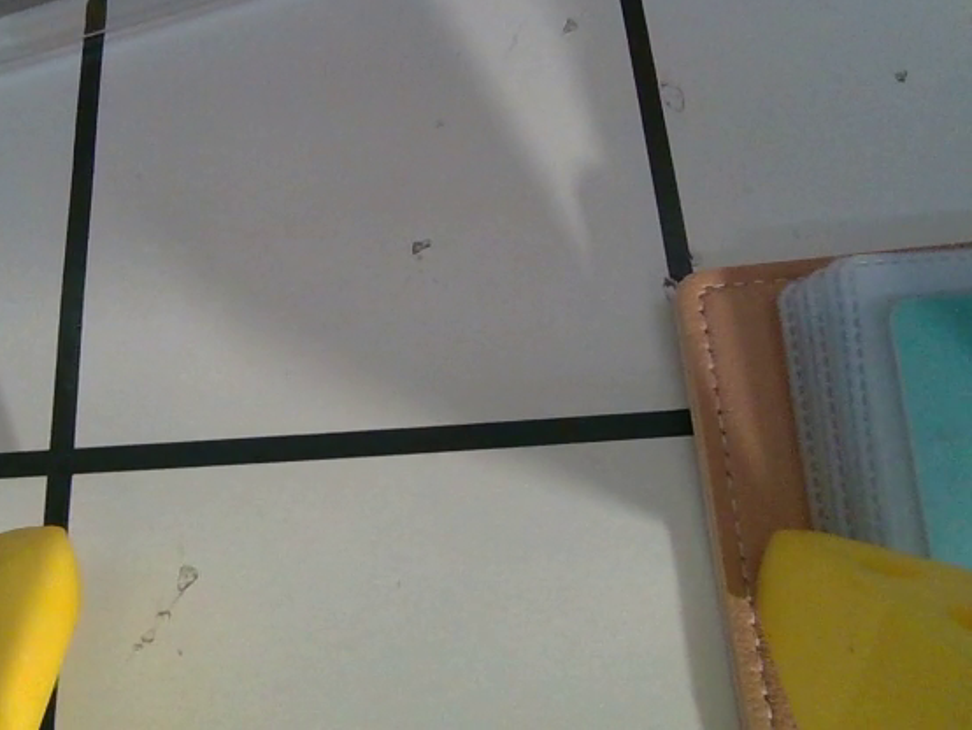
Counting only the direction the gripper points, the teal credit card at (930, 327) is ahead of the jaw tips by 16 mm.
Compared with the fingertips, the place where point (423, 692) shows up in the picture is lower.
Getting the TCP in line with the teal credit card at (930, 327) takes 71 mm right and 28 mm up.
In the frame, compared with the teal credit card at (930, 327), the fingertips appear lower.
